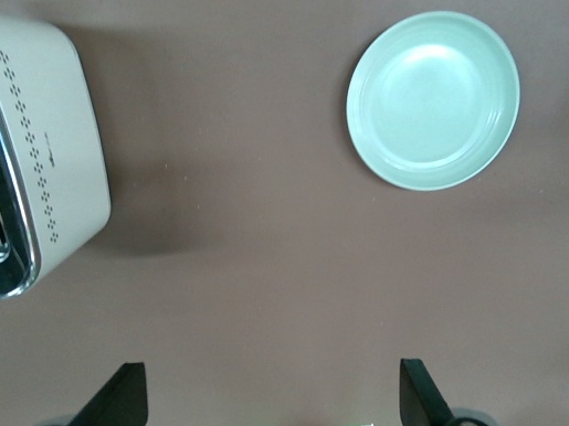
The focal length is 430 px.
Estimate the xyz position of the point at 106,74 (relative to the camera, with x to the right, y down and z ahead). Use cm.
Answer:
(-20.4, -15.9, 49.6)

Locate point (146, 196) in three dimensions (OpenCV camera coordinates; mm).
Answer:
(-172, -20, 542)

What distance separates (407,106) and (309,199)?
162 millimetres

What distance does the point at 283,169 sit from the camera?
52.9 cm

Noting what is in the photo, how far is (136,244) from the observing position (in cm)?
56.2

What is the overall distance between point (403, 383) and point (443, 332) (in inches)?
19.92

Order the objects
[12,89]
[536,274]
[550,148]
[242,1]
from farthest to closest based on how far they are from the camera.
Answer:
[536,274] → [550,148] → [242,1] → [12,89]

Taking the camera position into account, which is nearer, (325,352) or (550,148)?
(550,148)

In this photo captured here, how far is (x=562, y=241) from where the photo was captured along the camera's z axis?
55.4cm

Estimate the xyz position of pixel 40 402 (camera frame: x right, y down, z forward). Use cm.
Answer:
(-36.0, 28.0, 64.5)

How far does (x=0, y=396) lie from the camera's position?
0.642m

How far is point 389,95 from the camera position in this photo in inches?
19.40

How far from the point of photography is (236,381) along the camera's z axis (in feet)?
2.066

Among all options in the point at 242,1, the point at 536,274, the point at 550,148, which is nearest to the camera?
the point at 242,1

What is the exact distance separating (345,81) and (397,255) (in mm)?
235

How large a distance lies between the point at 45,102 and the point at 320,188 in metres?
0.306

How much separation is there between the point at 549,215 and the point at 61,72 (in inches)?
23.58

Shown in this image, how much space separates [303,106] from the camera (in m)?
0.505

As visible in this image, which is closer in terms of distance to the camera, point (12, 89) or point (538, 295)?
point (12, 89)

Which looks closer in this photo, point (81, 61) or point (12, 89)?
point (12, 89)

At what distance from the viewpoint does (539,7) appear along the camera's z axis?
0.466 m

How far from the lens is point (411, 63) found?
48.2 cm

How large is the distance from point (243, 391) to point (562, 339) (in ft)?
1.549
